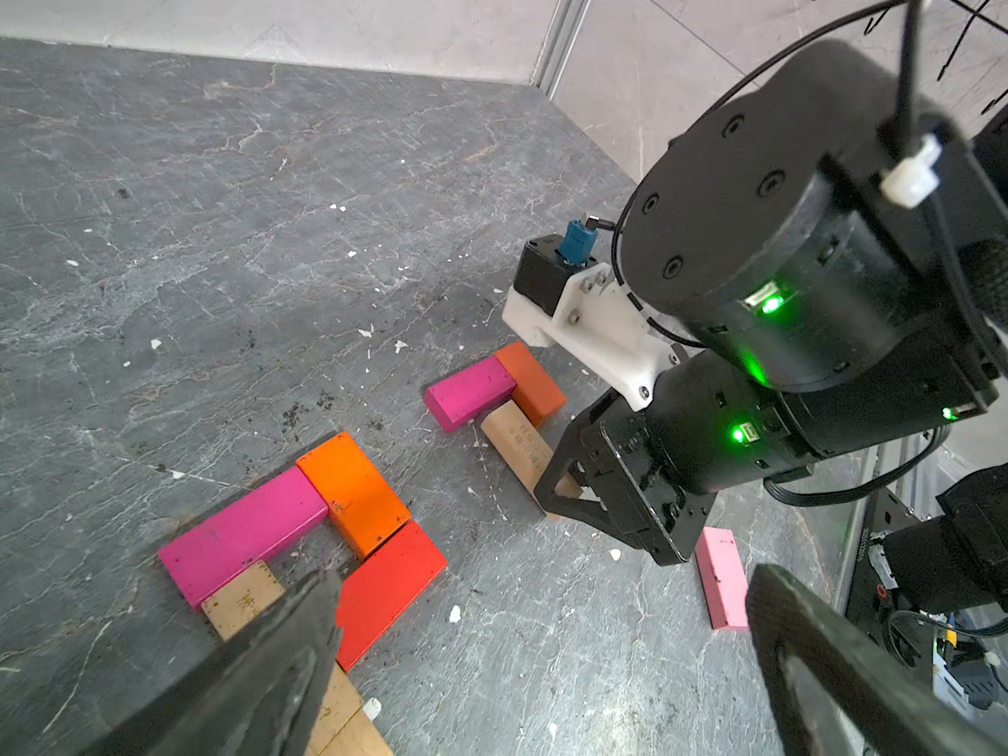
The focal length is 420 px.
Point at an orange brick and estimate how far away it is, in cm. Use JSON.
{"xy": [355, 494], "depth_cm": 21.8}
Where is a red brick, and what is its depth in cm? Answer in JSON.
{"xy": [387, 592], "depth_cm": 19.9}
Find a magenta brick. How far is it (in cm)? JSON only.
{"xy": [243, 533], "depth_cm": 18.9}
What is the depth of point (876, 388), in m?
0.13
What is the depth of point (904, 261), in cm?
10.2
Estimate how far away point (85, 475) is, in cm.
18.9
